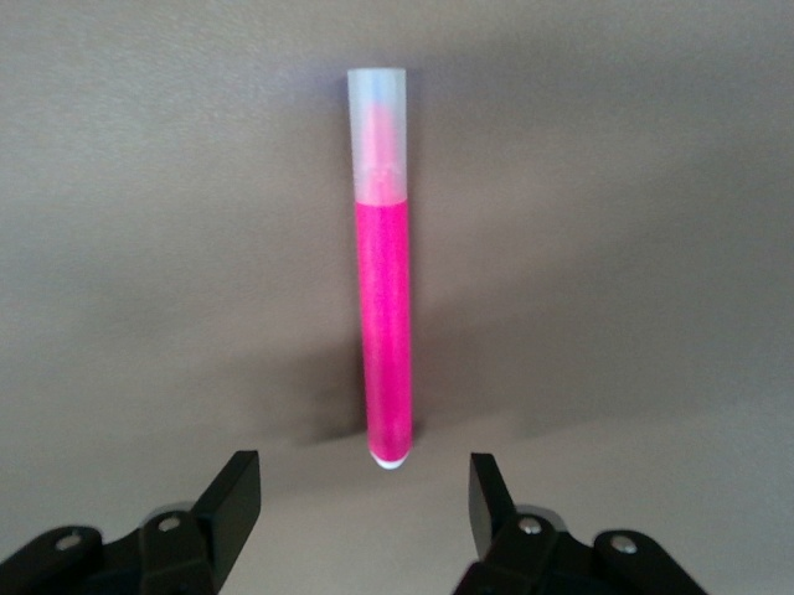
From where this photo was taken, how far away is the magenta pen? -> The depth is 0.128 m.
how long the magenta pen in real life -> It's about 0.132 m long.
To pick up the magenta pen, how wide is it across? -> Somewhere near 0.015 m.
